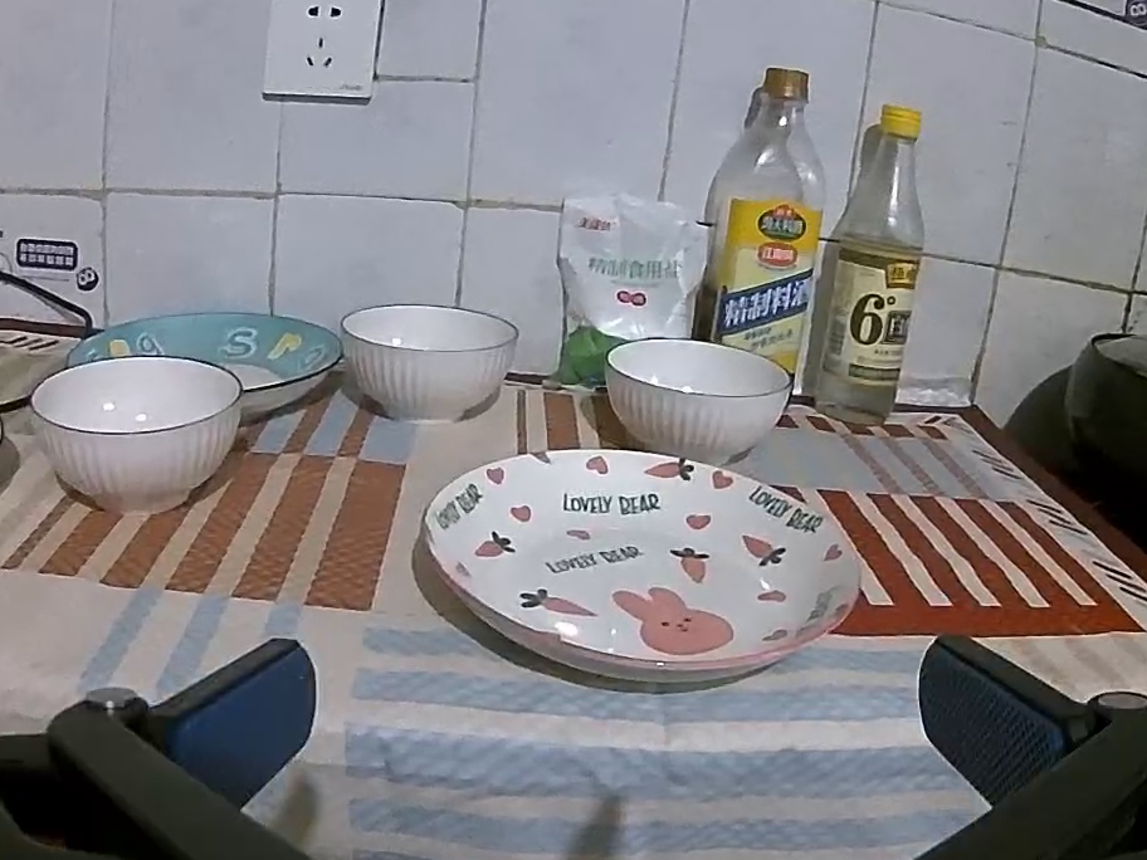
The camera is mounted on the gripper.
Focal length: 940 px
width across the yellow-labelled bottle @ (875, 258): 6.7 centimetres.
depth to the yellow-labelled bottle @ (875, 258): 67.8 centimetres.
